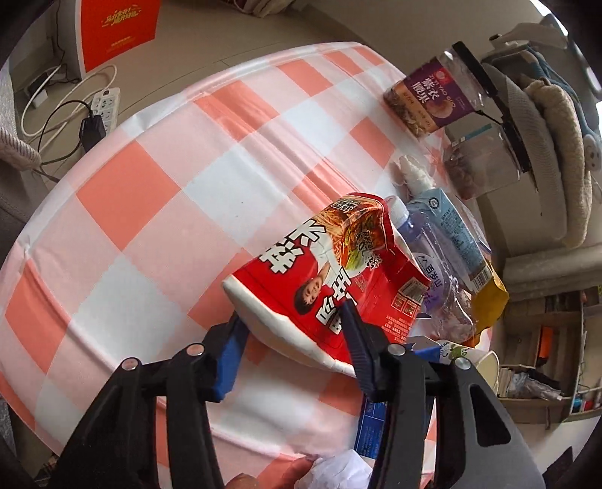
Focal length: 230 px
pixel (428, 161) depth (mm): 294
farther from viewpoint pixel (318, 402) vs pixel (161, 299): pixel (318, 402)
pixel (242, 443) z distance from camera (mm): 116
distance from pixel (192, 145) to pixel (242, 443) (mm): 216
Euclidean pixel (161, 299)–pixel (318, 402) (mm): 132
pixel (192, 145) distance from viewpoint (mm): 144
camera depth of pixel (344, 315) (mm): 107
distance between pixel (428, 161) and pixel (344, 315) (mm): 308
